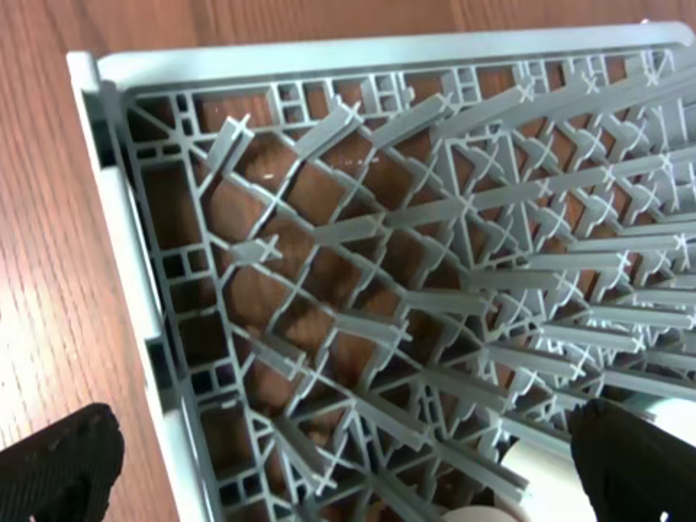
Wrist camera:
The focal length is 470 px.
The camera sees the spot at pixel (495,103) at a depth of 29 cm.
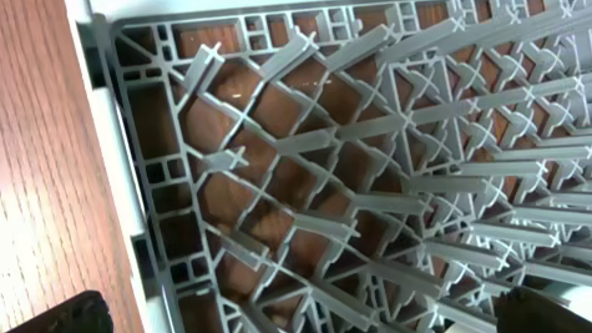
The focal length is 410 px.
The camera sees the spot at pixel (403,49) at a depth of 31 cm.
